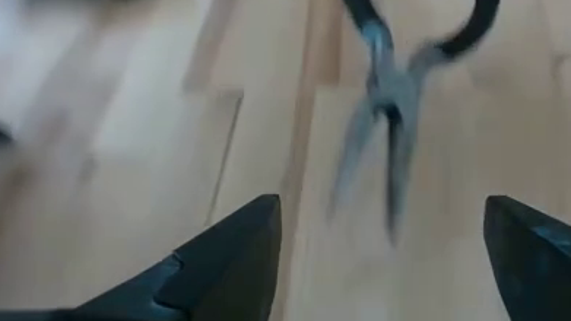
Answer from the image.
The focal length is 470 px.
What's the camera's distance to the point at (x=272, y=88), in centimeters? Approximately 28.0 centimeters.
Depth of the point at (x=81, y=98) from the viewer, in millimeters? About 317 millimeters.
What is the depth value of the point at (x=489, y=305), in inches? Around 7.2 inches.
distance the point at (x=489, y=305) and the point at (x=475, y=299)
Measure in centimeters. About 0.6 centimeters, straight-line.
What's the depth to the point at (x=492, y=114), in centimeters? Depth: 23.1 centimeters.
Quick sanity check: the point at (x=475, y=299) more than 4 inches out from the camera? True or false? true
